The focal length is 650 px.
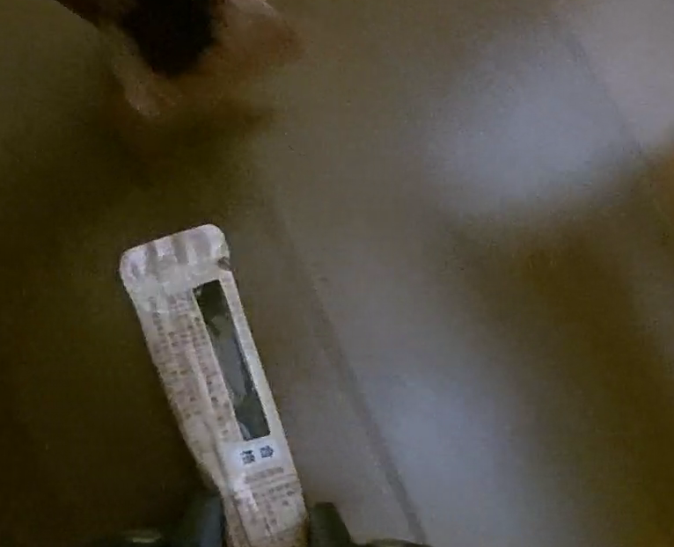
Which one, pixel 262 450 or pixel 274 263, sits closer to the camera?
pixel 262 450

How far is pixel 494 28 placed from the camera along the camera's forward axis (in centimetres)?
23.4

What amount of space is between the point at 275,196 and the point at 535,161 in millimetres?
94

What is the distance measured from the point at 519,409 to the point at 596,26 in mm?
163

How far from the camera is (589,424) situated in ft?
0.69

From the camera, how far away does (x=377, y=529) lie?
186 mm

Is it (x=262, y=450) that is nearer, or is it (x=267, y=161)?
(x=262, y=450)

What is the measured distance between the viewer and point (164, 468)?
177 mm

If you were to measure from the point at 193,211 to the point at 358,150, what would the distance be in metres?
0.06

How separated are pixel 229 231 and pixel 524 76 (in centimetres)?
12.6

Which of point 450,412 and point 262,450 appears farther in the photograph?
point 450,412

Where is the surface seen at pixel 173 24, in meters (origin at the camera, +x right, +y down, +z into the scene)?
(-0.040, -0.065, 0.155)

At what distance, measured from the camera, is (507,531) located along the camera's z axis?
195 millimetres

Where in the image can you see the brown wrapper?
(229, 41)

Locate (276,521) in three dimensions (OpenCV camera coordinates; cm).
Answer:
(-1.4, 6.1, 15.4)

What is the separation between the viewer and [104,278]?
184 mm

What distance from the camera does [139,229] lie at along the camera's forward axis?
0.19 m

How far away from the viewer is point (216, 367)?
0.557 feet
